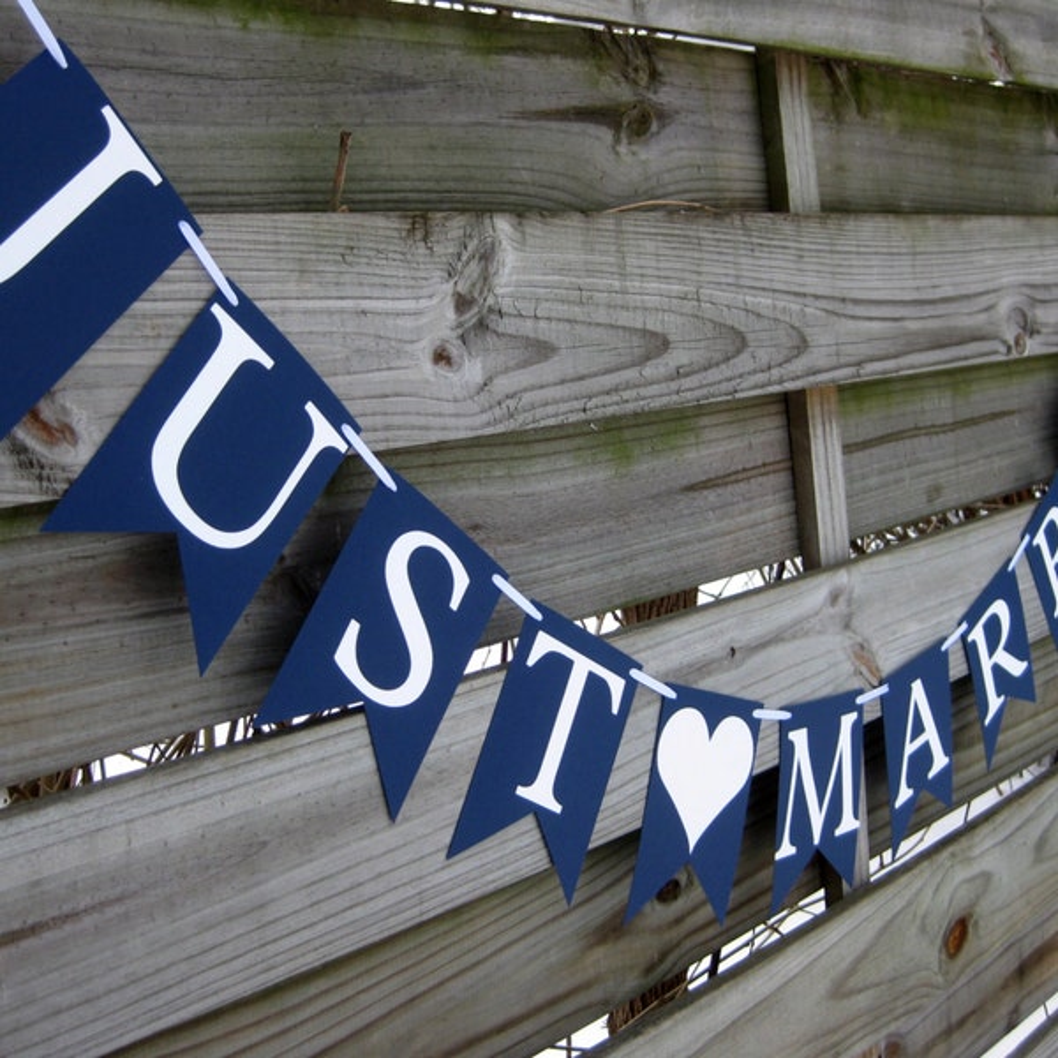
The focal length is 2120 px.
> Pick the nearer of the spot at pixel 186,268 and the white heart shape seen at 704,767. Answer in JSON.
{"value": "spot at pixel 186,268"}
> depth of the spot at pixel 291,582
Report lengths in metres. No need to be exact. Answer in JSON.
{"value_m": 0.92}
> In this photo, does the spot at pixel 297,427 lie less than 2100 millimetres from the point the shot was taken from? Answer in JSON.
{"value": true}
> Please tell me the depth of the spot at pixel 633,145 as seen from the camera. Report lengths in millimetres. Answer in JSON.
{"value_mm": 1100}
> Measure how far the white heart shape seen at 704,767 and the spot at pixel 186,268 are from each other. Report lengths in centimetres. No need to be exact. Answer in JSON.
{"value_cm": 42}
